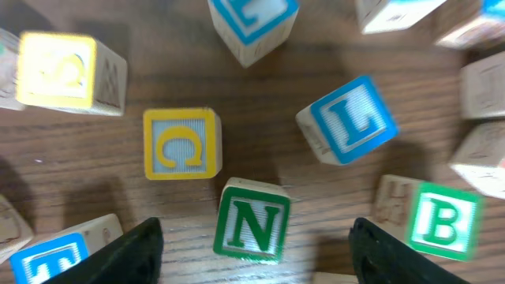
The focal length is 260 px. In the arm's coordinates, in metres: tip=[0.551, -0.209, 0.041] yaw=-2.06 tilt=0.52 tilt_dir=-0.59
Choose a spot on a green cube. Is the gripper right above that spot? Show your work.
Green cube: at (255, 207)
Going straight down, the gripper lands at: (250, 224)
Error right in the image ≈ 0.002 m
Error up in the image ≈ 0.007 m
Image right, in the arm's axes = (cos(yaw), sin(yaw)) = (cos(-2.06), sin(-2.06)) = (-0.470, -0.883)
Image up, in the arm's axes = (-sin(yaw), cos(yaw)) = (0.883, -0.470)
Move = error right · image right + error up · image up = 0.002 · (-0.470, -0.883) + 0.007 · (0.883, -0.470) = (0.005, -0.005) m
Target = tip + move = (0.551, -0.209) + (0.005, -0.005) = (0.556, -0.214) m
Length of the move = √(0.005² + (-0.005)²) = 0.007 m
Lined up (within 0.02 m)? 0.007 < 0.02, so yes
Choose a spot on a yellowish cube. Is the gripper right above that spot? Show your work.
Yellowish cube: at (72, 70)
Going straight down, the gripper lands at: (250, 224)
Error right in the image ≈ -0.075 m
Error up in the image ≈ 0.063 m
Image right, in the arm's axes = (cos(yaw), sin(yaw)) = (cos(-2.06), sin(-2.06)) = (-0.470, -0.883)
Image up, in the arm's axes = (-sin(yaw), cos(yaw)) = (0.883, -0.470)
Move = error right · image right + error up · image up = -0.075 · (-0.470, -0.883) + 0.063 · (0.883, -0.470) = (0.091, 0.037) m
Target = tip + move = (0.551, -0.209) + (0.091, 0.037) = (0.642, -0.172) m
Length of the move = √(0.091² + 0.037²) = 0.098 m
Lined up (within 0.02 m)? 0.098 ≥ 0.02, so no
